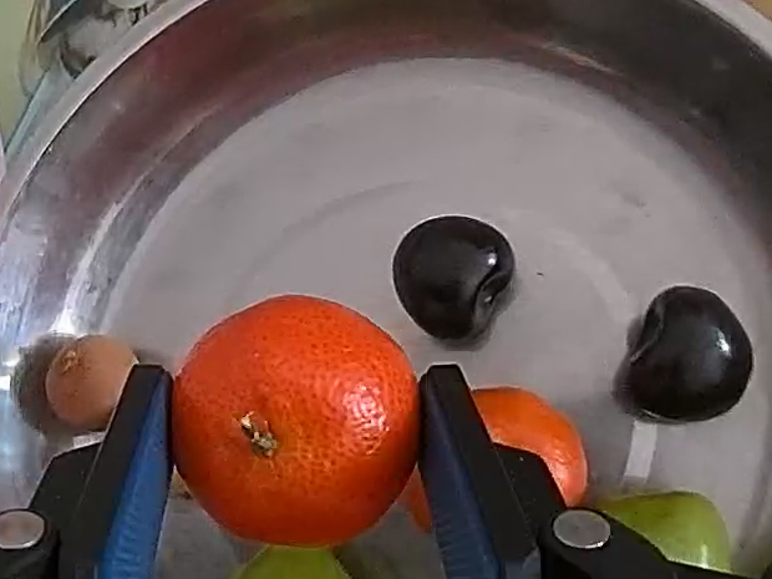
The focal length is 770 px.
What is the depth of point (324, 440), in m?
0.104
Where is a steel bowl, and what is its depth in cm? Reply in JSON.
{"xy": [543, 80], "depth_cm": 18.7}
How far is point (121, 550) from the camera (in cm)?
8.1
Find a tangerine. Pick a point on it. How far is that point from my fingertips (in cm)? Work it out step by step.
Where the fingertips would meet: pixel (294, 401), depth ≈ 12.9 cm
Tangerine: pixel (294, 400), depth ≈ 10.6 cm
Ahead = object depth - fingertip depth = 10.6 - 12.9 = -2.3 cm
Right of the fingertips ≈ 0.0 cm
Down from the fingertips ≈ -0.7 cm
Total distance = sqrt(ahead^2 + right^2 + down^2) = sqrt((-2.3)^2 + 0.0^2 + (-0.7)^2) = 2.4 cm
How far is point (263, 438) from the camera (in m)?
0.105
